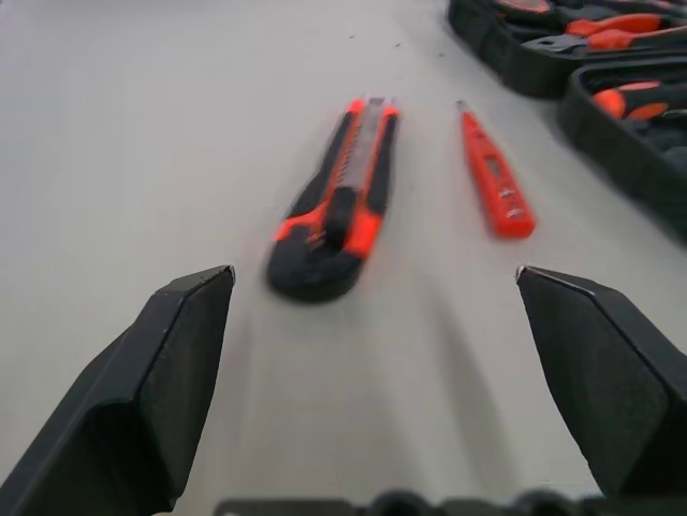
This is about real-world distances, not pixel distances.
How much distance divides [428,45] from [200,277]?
28.4 centimetres

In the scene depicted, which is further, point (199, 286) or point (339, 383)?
point (339, 383)

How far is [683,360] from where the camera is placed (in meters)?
0.061

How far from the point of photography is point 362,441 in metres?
0.125

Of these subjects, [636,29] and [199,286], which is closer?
[199,286]

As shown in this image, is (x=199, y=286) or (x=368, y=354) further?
(x=368, y=354)

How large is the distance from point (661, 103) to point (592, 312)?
0.233m

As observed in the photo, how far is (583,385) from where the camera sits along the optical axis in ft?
0.244

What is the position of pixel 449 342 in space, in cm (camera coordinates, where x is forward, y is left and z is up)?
(14.9, -3.8, -2.9)

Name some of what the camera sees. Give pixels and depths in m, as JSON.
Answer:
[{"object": "knife", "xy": [338, 198], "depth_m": 0.165}]

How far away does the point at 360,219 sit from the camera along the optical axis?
6.45 inches

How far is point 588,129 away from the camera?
0.217m

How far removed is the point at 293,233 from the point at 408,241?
50 millimetres

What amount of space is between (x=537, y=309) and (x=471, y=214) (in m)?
0.105

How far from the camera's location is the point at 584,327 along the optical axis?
0.246 feet

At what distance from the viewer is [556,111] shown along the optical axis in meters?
0.258

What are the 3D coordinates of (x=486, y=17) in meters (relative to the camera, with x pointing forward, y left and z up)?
(0.277, -0.096, 0.160)

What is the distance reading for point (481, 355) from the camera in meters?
0.147
